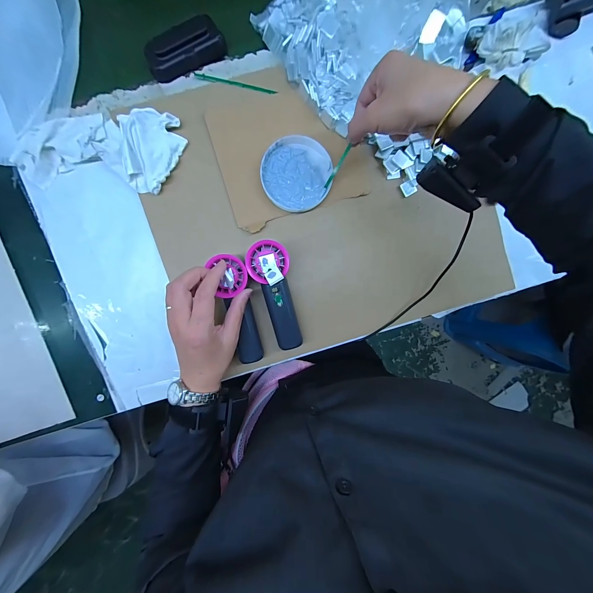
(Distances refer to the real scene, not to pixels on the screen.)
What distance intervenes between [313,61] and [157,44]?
212 mm

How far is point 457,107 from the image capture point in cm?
21.4

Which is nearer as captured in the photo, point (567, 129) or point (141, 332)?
point (567, 129)

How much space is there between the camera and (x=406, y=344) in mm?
1155

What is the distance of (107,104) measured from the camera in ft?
1.190

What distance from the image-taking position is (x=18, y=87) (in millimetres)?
339

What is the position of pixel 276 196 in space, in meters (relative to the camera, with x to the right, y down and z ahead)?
(-0.029, -0.146, 0.374)

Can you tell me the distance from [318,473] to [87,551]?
1769 mm

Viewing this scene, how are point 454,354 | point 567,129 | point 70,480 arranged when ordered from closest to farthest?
point 567,129, point 70,480, point 454,354

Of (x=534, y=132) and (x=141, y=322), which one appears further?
(x=141, y=322)

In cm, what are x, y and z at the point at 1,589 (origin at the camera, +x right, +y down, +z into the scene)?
(-45.1, 44.7, 39.0)

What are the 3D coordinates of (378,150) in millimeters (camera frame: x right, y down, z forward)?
(121, -217, 378)

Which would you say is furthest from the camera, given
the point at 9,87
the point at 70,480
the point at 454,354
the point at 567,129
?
the point at 454,354

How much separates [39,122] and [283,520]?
0.539 meters

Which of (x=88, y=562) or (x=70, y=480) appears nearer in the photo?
(x=70, y=480)

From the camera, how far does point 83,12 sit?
1.159 ft

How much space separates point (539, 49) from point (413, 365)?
1.052 m

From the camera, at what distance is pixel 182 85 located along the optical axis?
1.201 ft

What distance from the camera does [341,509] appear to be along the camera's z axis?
168 mm

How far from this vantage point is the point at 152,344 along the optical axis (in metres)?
0.395

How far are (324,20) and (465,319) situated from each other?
1.124 m

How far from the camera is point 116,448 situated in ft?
1.885

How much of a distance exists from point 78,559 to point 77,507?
4.046 ft
